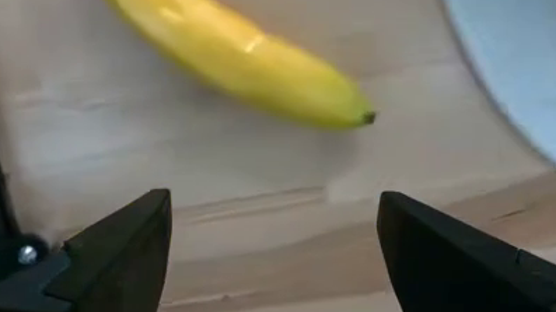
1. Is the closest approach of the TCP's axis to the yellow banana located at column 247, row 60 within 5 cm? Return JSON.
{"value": true}
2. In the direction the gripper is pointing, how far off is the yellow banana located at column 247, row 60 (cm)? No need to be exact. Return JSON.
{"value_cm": 10}
